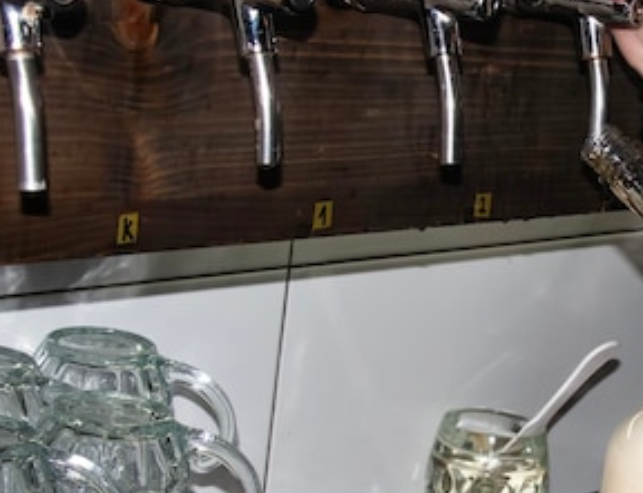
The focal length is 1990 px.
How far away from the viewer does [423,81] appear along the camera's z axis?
181cm

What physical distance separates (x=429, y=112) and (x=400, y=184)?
7 cm

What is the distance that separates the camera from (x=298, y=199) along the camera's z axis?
173 cm

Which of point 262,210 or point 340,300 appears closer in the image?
point 262,210

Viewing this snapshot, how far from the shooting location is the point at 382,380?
2.29 metres

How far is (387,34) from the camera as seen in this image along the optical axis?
1.76 metres

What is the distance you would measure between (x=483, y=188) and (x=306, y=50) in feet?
0.94

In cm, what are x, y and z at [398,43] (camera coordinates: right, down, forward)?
(7, -18, 177)

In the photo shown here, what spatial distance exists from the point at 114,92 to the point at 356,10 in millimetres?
262

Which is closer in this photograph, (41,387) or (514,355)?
(41,387)

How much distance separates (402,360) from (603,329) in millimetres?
383

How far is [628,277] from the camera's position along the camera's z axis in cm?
260

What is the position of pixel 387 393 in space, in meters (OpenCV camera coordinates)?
(0.08, 0.17, 2.30)

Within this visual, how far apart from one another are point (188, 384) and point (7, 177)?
19.8 inches

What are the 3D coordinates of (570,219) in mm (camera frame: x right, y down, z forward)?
(312, -34, 2490)

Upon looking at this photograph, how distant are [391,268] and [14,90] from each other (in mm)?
976

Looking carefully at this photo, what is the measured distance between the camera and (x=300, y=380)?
7.17ft

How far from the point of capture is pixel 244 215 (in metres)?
1.69

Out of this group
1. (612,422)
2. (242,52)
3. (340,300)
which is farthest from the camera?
(612,422)

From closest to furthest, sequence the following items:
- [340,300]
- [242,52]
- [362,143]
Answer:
[242,52], [362,143], [340,300]

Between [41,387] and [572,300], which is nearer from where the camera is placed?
[41,387]

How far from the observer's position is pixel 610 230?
2.57 meters

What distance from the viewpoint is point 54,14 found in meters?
1.43
